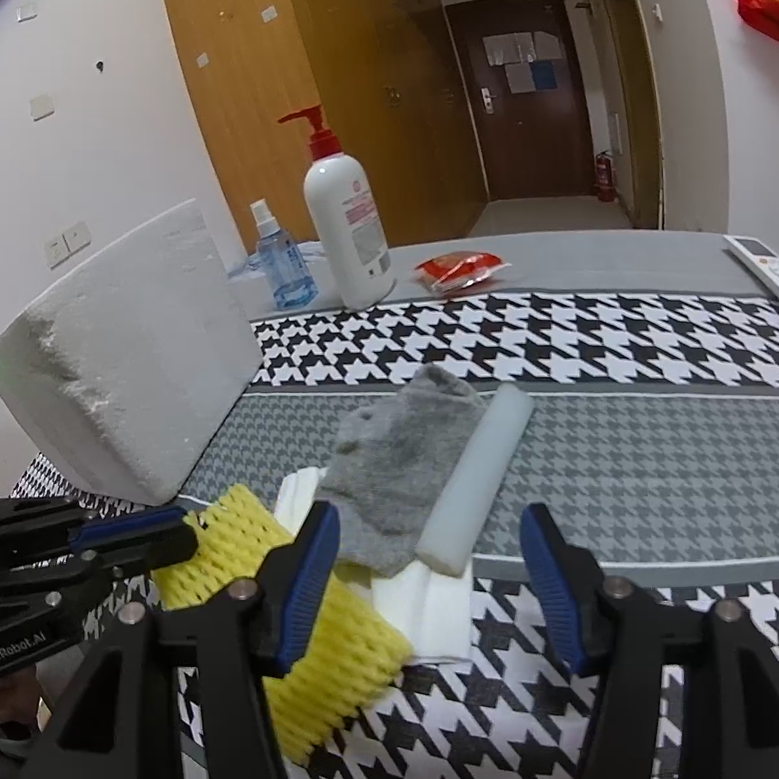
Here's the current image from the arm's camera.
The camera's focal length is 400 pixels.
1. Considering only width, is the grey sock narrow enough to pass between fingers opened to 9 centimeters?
Yes
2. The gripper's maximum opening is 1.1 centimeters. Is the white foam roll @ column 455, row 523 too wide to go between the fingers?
Yes
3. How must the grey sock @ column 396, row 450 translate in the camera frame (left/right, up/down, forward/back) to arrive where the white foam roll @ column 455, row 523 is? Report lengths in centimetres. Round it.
right by 2, down by 3, forward by 0
